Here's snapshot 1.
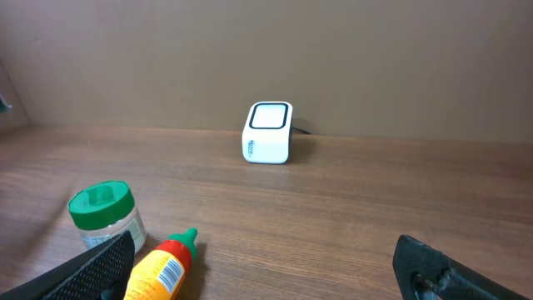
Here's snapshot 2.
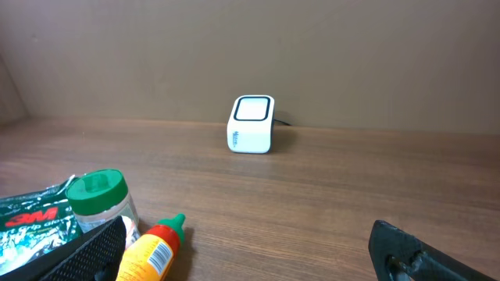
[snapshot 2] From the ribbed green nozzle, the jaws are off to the right as seen in the photo.
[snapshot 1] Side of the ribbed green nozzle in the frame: left.
